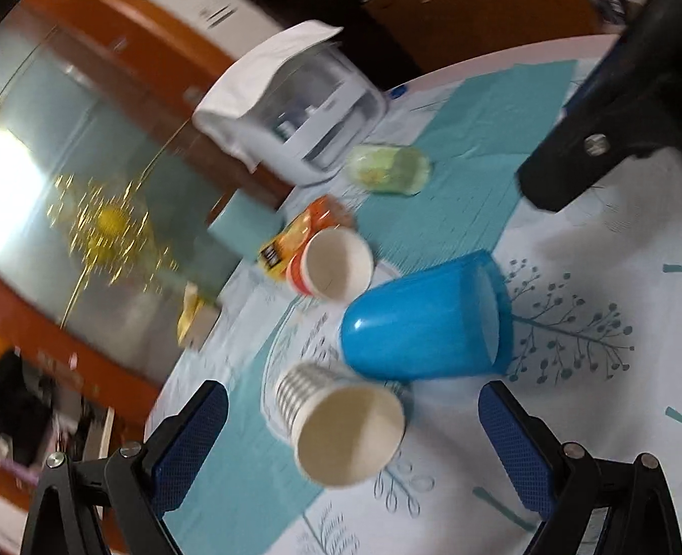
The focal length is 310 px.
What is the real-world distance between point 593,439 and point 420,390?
11.9cm

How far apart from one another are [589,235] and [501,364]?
0.357 ft

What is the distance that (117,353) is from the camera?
62.5 cm

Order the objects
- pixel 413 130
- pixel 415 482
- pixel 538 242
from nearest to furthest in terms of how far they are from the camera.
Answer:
1. pixel 415 482
2. pixel 538 242
3. pixel 413 130

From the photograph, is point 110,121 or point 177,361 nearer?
point 110,121

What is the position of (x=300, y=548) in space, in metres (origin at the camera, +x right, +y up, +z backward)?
(-0.033, -0.204, -0.169)

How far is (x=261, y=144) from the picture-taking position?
0.54 meters

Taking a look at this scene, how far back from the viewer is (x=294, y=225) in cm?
37.9

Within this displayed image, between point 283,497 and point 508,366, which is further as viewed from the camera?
point 283,497

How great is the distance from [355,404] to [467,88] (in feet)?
1.65

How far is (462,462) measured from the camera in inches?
5.64

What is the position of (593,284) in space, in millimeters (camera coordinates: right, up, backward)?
(152, -1, -142)

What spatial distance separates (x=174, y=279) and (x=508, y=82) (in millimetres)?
785

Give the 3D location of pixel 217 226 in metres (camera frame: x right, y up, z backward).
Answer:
(-0.231, 0.097, -0.548)

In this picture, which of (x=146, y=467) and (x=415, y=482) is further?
(x=415, y=482)

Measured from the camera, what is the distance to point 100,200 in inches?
21.67

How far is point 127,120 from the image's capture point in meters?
0.55

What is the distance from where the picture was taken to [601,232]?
0.15m

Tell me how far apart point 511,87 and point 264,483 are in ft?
1.84

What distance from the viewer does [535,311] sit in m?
0.17

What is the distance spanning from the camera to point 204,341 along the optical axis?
1.913ft

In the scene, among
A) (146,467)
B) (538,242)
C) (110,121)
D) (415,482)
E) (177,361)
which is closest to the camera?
(146,467)

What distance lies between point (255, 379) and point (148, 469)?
311 millimetres
